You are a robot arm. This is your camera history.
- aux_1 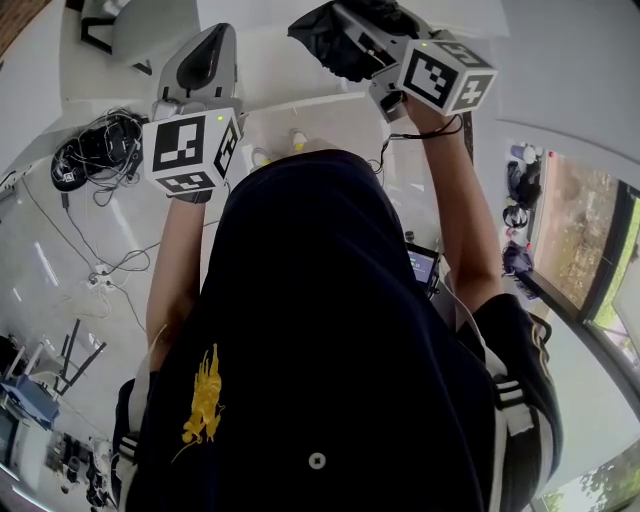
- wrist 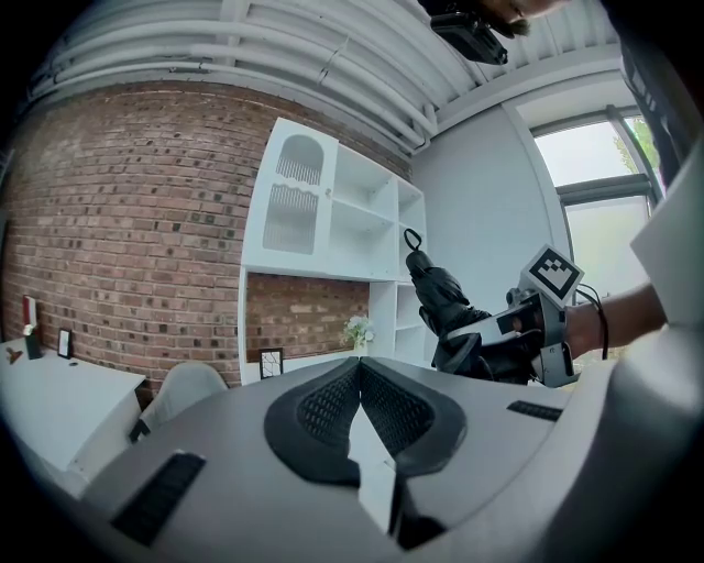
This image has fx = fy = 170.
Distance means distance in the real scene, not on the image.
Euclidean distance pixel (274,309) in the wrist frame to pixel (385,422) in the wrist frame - 832 millimeters
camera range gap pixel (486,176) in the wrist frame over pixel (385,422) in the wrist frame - 845 millimeters
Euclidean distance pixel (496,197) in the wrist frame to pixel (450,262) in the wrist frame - 585 millimeters
